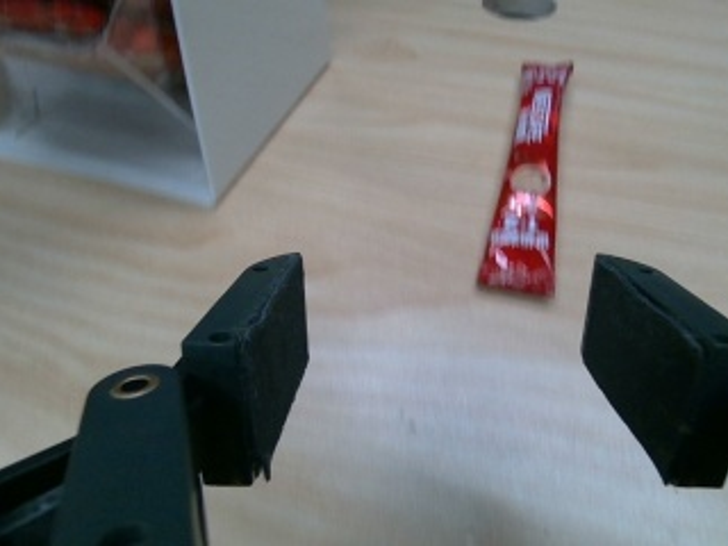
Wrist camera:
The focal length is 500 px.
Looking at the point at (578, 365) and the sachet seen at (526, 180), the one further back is the sachet seen at (526, 180).
